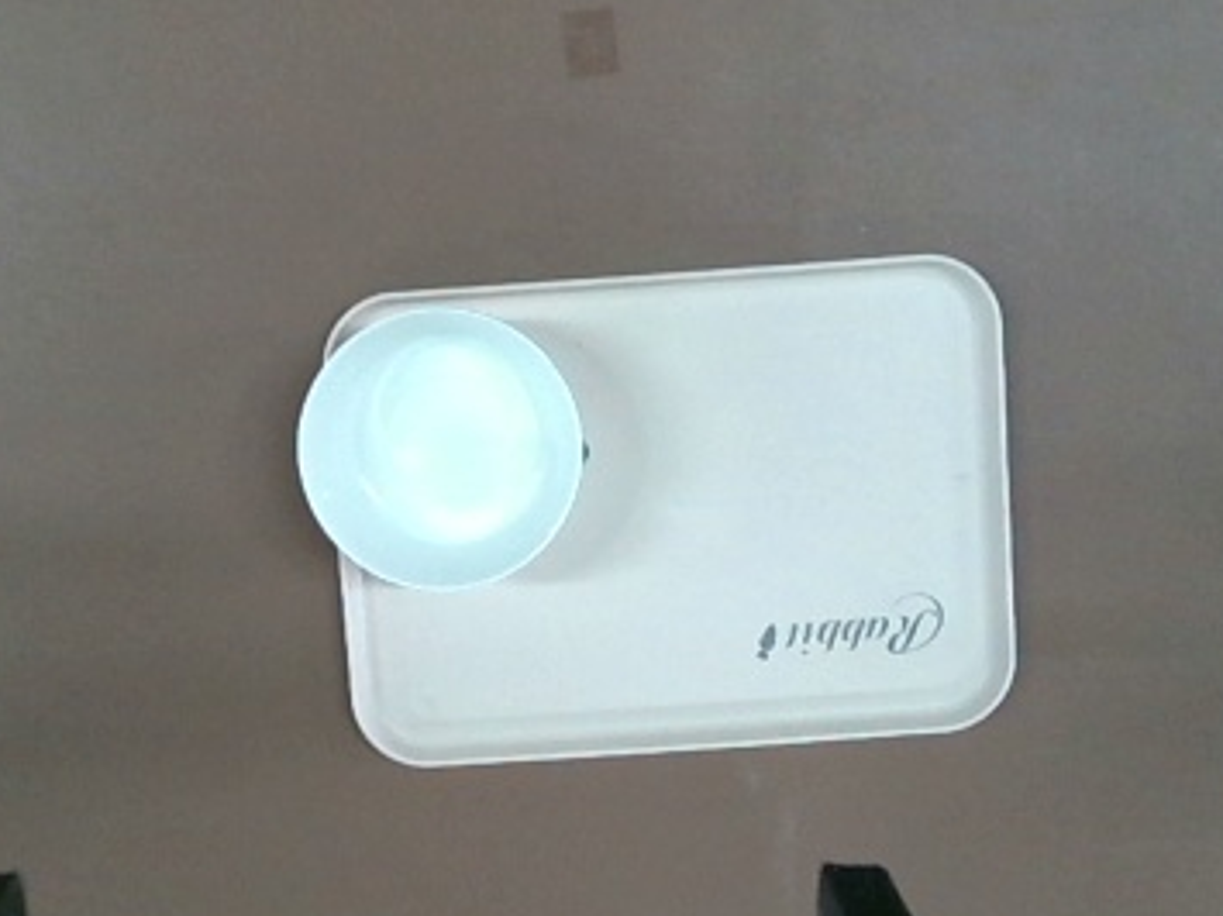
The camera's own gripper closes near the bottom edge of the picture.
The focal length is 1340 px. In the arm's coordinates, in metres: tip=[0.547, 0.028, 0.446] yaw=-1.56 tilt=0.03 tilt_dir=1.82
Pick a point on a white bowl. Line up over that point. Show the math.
White bowl: at (439, 435)
Where the gripper would land: (522, 438)
Offset right in the picture ~ -0.037 m
Offset up in the picture ~ 0.001 m
Picture right, in the arm's axes = (cos(yaw), sin(yaw)) = (cos(-1.56), sin(-1.56)) = (0.011, -1.000)
Picture up, in the arm's axes = (-sin(yaw), cos(yaw)) = (1.000, 0.011)
Move = offset right * picture right + offset up * picture up = -0.037 * (0.011, -1.000) + 0.001 * (1.000, 0.011) = (0.001, 0.037) m
Target = tip + move = (0.547, 0.028) + (0.001, 0.037) = (0.548, 0.065) m
Length of the move = sqrt(0.001**2 + 0.037**2) = 0.037 m
Lined up before the move (within 0.02 m)? 0.037 >= 0.02, so no
